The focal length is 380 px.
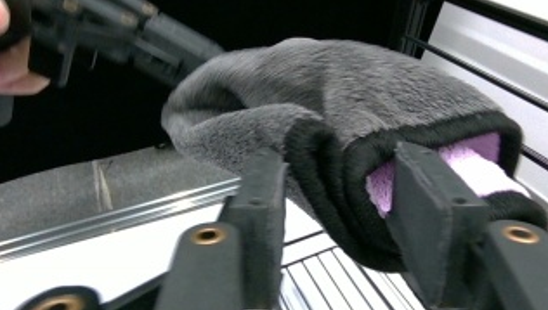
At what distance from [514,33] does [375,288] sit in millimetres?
1255

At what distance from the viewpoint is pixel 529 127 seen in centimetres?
126.2

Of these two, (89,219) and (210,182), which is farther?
(210,182)

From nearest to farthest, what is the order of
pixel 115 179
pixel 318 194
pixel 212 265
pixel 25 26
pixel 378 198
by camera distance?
pixel 212 265 → pixel 378 198 → pixel 318 194 → pixel 25 26 → pixel 115 179

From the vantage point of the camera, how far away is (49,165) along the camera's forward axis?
133.8 centimetres

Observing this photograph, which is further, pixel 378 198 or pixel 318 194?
pixel 318 194

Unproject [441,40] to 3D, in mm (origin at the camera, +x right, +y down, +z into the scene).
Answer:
(710, -486, 1528)

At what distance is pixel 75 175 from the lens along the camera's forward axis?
148.4 centimetres

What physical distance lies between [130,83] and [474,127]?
4.201ft

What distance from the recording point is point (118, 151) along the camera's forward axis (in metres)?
1.417

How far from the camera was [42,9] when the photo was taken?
0.159 meters

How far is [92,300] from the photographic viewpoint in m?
0.060

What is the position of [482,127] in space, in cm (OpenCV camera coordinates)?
(7.6, -1.0, 12.9)

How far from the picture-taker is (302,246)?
0.447 metres

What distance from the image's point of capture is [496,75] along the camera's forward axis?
1.336 metres

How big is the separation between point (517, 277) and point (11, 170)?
152.5 centimetres

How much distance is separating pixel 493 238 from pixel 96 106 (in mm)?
1364
